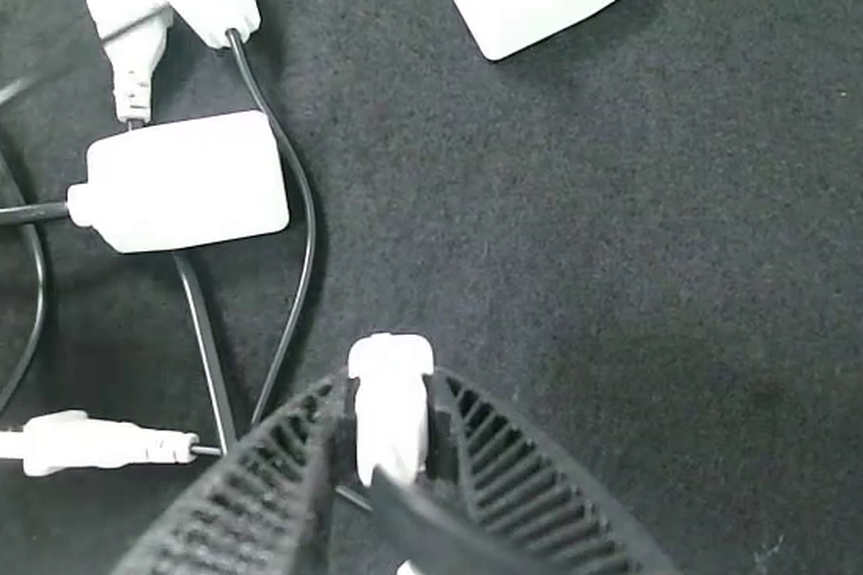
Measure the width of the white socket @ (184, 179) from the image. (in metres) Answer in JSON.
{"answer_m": 0.033}
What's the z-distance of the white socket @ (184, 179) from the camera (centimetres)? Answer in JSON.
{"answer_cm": 18.8}
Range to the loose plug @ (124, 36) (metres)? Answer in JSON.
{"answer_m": 0.217}
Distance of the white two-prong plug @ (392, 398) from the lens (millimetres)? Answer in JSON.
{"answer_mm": 123}
